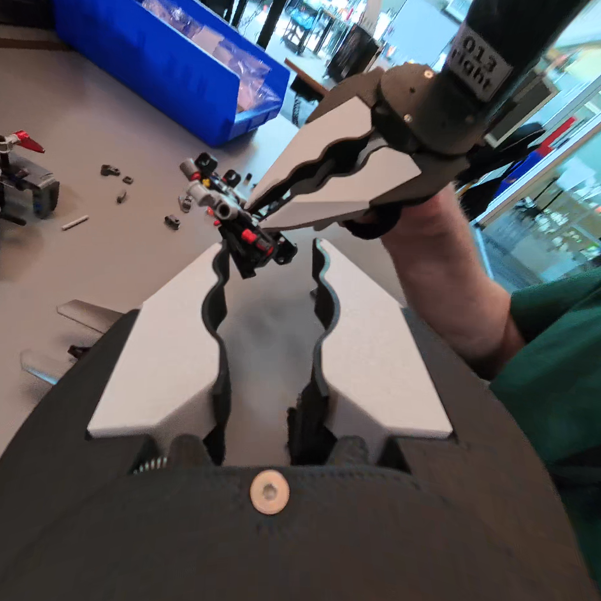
The distance between the lens and pixel (434, 82) is 20 cm.
Measured from the camera, the closer of pixel (547, 599) and pixel (562, 217) is pixel (547, 599).
Comparing pixel (100, 369) and pixel (515, 293), the more distant object is pixel (515, 293).
Taking depth into account, pixel (562, 217) and pixel (547, 599) are 486 cm apart.
Measured from the camera, pixel (389, 587) is 5 cm away.
The distance between the camera and pixel (283, 66) comes out to 49 cm.
